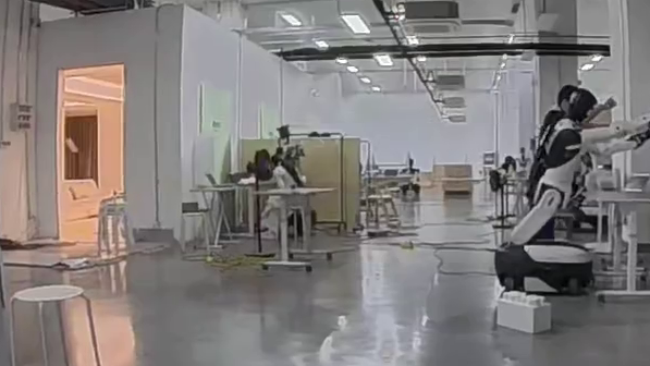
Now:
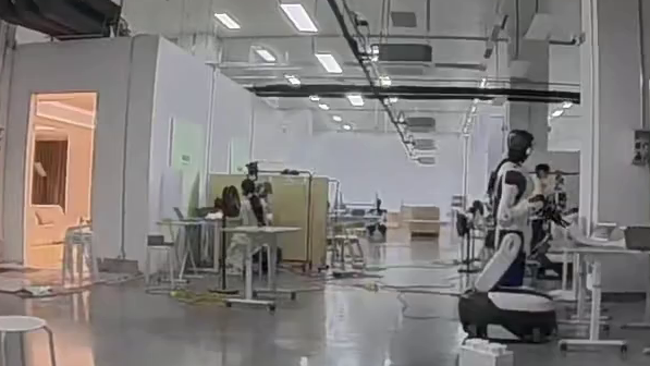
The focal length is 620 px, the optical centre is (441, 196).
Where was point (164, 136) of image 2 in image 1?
[194, 105]
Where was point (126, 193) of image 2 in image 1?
[159, 163]
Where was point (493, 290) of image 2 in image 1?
[529, 243]
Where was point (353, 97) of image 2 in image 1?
[381, 58]
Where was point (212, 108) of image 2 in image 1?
[241, 74]
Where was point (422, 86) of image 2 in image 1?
[450, 44]
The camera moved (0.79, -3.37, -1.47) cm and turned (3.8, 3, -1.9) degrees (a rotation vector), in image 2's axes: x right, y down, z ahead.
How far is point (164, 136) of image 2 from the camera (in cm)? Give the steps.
Match in image 1: (194, 105)
Lens distortion: too large to triangulate
Estimated depth ≈ 708.5 cm
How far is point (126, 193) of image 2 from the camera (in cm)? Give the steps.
Match in image 1: (159, 163)
Lens distortion: too large to triangulate
Estimated depth ≈ 678.0 cm
